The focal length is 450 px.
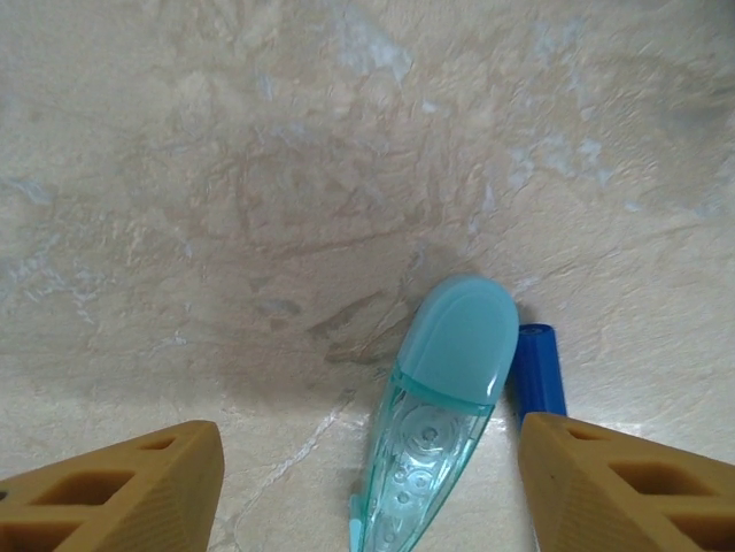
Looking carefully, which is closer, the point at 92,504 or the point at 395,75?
the point at 92,504

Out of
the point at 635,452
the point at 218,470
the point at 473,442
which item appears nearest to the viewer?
the point at 635,452

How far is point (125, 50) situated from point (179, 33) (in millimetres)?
15

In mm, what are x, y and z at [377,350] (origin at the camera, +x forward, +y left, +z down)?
(132, -4, 23)

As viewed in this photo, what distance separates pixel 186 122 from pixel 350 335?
0.248 ft

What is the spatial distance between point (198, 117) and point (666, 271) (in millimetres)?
142

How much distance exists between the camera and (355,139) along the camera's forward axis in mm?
125

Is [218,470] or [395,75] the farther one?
[395,75]

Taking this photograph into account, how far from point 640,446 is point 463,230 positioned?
0.071m

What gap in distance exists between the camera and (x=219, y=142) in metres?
0.124

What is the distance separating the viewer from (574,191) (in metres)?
0.128

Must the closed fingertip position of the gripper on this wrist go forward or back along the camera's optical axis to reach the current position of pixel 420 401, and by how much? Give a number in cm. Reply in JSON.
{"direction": "forward", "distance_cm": 2.5}

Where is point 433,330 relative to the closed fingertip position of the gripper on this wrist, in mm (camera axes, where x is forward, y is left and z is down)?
(23, -18, -19)

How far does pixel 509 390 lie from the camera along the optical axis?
0.437 feet

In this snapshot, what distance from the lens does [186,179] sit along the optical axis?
0.125m

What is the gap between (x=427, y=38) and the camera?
0.122 metres

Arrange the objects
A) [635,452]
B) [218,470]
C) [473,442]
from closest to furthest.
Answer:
1. [635,452]
2. [218,470]
3. [473,442]

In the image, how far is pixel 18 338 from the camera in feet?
0.428

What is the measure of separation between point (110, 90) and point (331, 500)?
13.5 centimetres

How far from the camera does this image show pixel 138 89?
0.122 meters

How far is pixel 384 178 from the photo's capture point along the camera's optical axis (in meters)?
0.126

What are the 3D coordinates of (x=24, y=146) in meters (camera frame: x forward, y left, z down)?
(0.124, 0.095, -0.035)

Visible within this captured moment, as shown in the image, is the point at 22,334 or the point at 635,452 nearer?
the point at 635,452

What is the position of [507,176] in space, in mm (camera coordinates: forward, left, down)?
(127, -41, -27)

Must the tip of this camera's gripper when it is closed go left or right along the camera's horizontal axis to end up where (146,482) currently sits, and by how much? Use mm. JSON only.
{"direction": "left", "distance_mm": 33}

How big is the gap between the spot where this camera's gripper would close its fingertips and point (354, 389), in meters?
0.039

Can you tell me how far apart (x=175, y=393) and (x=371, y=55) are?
0.112 m
